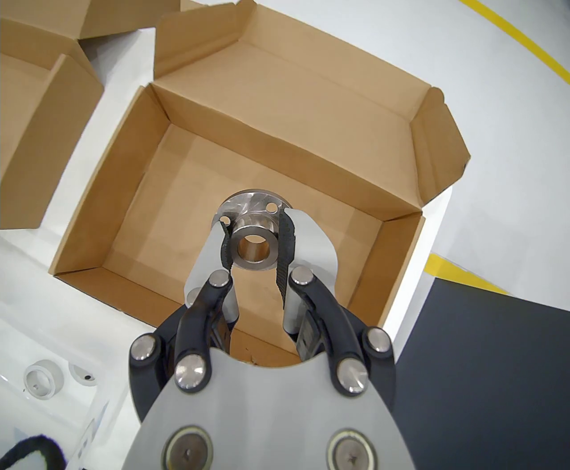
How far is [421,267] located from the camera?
0.919 ft

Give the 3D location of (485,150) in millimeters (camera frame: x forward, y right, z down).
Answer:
(981, 1072, -396)

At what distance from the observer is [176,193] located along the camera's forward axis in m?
0.273

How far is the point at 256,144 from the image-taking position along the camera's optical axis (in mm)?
236

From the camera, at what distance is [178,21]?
20.8 cm

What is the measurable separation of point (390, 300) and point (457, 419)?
0.715 meters

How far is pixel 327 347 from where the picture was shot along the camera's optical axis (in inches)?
2.56

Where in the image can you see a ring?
(38, 381)

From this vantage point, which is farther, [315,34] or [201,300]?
[315,34]

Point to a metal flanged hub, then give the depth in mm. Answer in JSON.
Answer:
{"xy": [250, 206], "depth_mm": 134}

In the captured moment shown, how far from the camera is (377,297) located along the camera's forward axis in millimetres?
224

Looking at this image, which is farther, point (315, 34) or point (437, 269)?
point (437, 269)

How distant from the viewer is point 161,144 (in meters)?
0.274

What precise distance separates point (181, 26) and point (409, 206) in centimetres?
31.0

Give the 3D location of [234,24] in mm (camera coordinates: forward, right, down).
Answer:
(290, -56, -294)

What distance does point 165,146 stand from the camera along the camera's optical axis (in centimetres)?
27.4

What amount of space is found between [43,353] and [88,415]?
102mm

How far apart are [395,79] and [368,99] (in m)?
0.055

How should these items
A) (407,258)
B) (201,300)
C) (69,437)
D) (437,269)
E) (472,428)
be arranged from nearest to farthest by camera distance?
1. (201,300)
2. (407,258)
3. (69,437)
4. (472,428)
5. (437,269)
